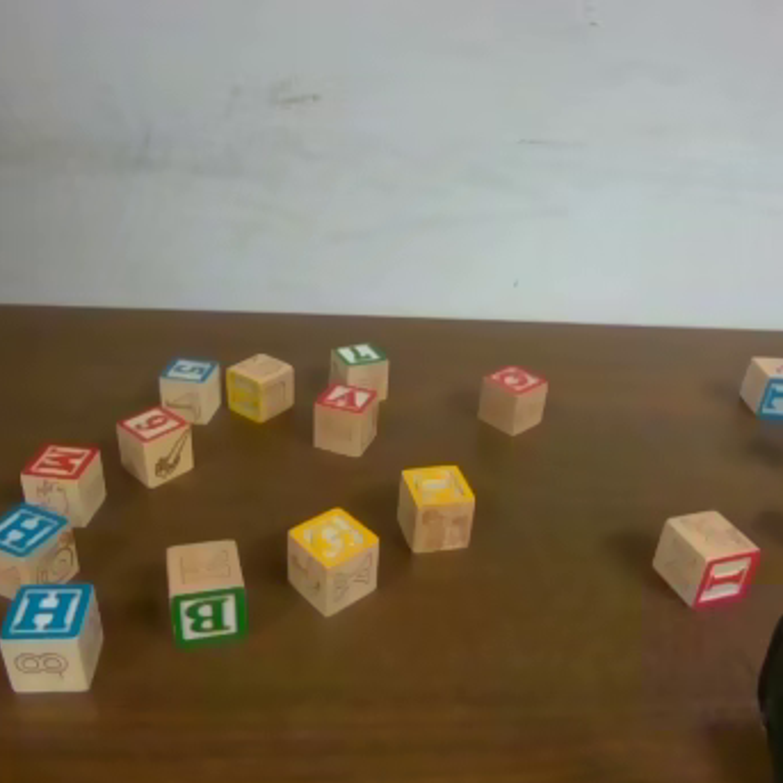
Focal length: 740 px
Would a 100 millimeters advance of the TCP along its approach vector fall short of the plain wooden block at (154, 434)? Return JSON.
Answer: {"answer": true}
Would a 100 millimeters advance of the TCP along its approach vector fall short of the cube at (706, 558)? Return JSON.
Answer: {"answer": true}
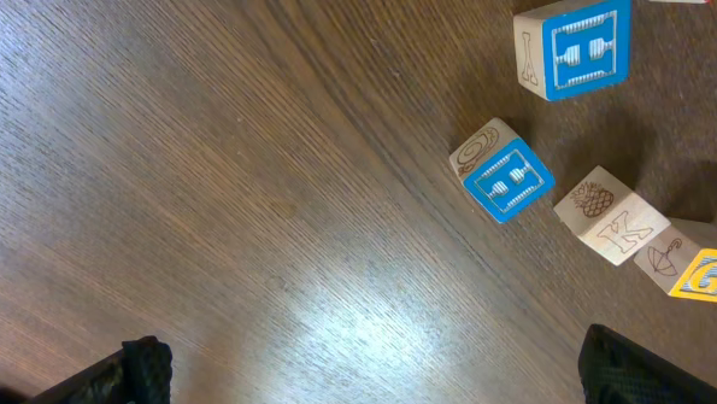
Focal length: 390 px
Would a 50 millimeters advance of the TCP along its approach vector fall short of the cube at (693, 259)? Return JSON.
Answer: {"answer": true}
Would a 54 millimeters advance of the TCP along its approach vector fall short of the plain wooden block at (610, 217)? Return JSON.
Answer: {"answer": true}
